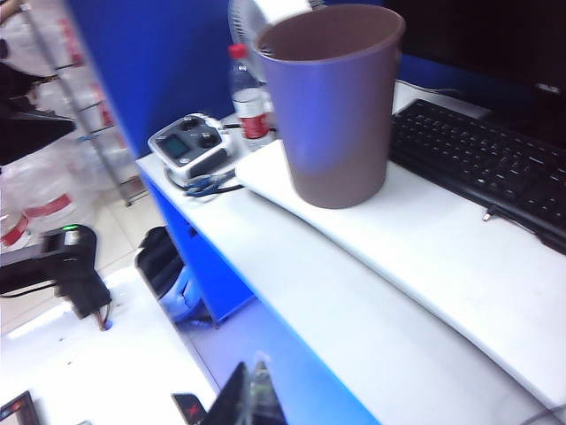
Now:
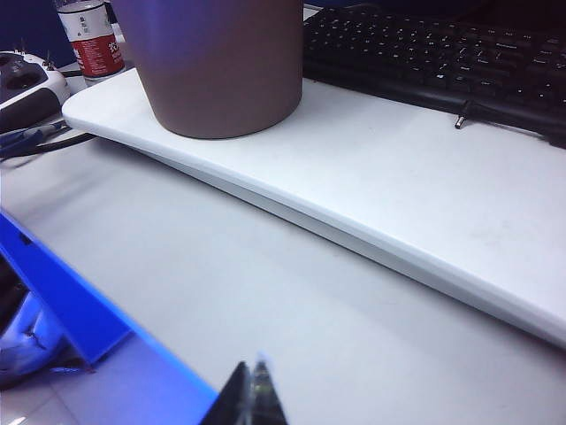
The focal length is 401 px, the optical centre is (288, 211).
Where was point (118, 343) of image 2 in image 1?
[236, 309]
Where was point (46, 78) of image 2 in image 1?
[221, 140]
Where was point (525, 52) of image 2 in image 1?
[548, 167]
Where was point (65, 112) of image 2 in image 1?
[238, 175]
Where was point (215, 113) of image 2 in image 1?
[328, 196]
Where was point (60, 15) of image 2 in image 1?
[235, 102]
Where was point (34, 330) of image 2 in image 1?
[184, 293]
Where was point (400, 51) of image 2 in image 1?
[458, 153]
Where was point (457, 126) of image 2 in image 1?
[484, 219]
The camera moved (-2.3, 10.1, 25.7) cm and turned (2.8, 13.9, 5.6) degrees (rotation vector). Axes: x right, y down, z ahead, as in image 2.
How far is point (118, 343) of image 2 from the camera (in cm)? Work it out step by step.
Same point in image 1: (236, 309)
Lens distortion: small
Corrected for the turn = (236, 309) rotated by (-2.8, -13.9, -5.6) degrees = (142, 347)
Parallax in x = 142 - 118 = 24 px
Pixels from centre = 142 - 288 = -146 px
Depth = (focal length × move right - pixels from centre × move ahead) / parallax = (401 × (-2.3) - (-146) × 25.7) / 24 = (-922.3 - (-3752.2)) / 24 = 2829.9 / 24 = 117.9 cm
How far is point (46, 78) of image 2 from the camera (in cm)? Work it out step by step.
Same point in image 1: (221, 140)
Lens distortion: small
Corrected for the turn = (221, 140) rotated by (-2.8, -13.9, -5.6) degrees = (109, 168)
Parallax in y = 168 - 78 = 90 px
Pixels from centre = 168 - 211 = -43 px
Depth = (focal length × move down - pixels from centre × move ahead) / parallax = (401 × 10.1 - (-43) × 25.7) / 90 = (4050.1 - (-1105.1)) / 90 = 5155.2 / 90 = 57.3 cm
